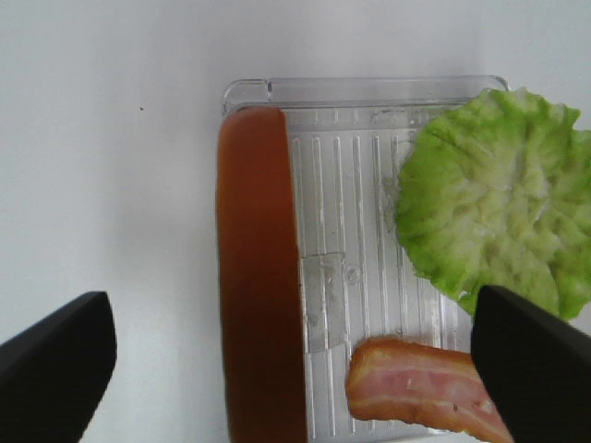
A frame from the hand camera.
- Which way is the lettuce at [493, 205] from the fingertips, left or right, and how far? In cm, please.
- The off-center distance of the lettuce at [493, 205] from the gripper centerline is 9.7 centimetres right.
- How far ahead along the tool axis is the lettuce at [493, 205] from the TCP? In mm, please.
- The remaining forward travel before the fingers are even with the lettuce at [493, 205] is 100 millimetres.
